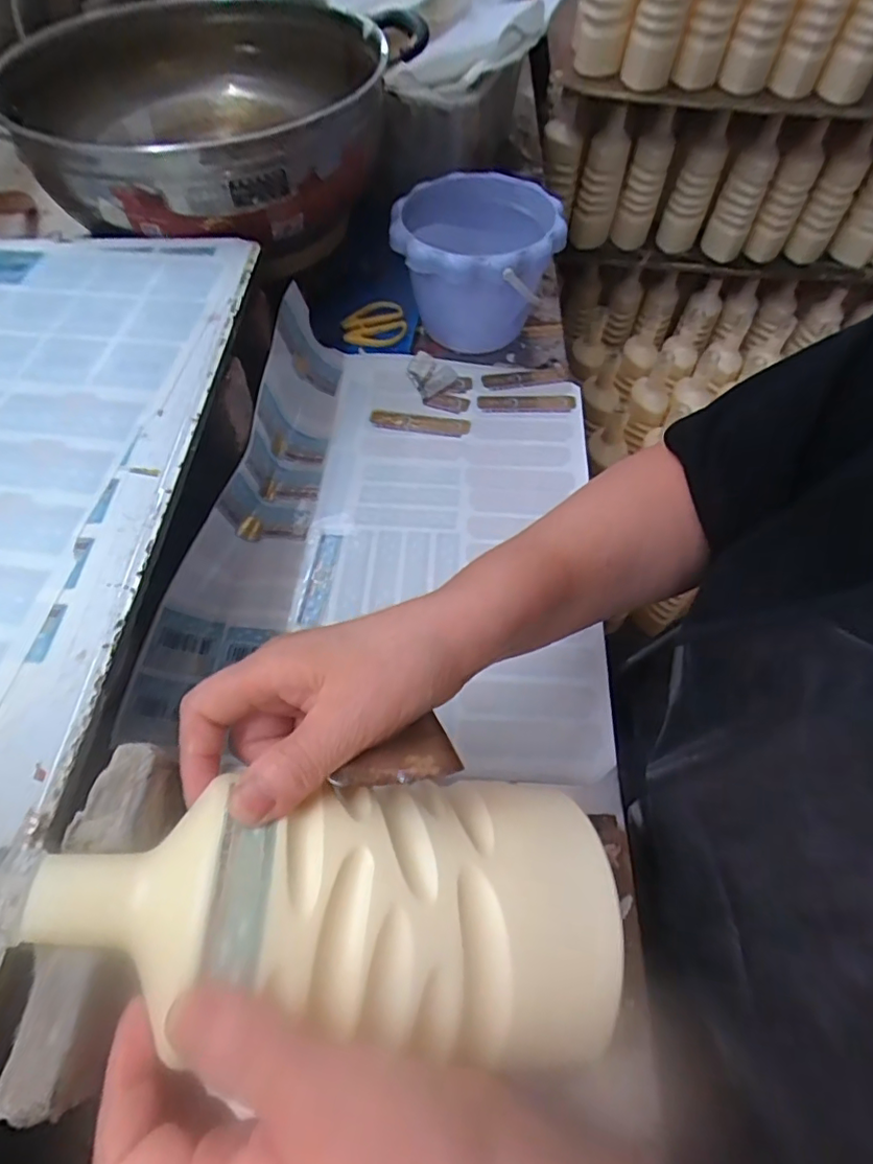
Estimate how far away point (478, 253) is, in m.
0.525
